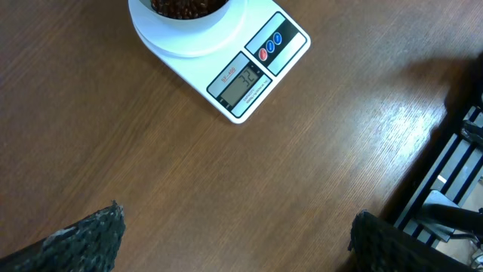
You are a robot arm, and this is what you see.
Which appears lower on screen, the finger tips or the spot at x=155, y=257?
the spot at x=155, y=257
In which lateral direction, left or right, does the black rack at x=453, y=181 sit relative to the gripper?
right
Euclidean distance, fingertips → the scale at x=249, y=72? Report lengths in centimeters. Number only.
24
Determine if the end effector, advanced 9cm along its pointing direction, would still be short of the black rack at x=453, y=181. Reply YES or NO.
YES
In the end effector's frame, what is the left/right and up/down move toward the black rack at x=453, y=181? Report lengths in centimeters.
right: 27, then down: 12
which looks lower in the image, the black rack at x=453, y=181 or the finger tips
the finger tips
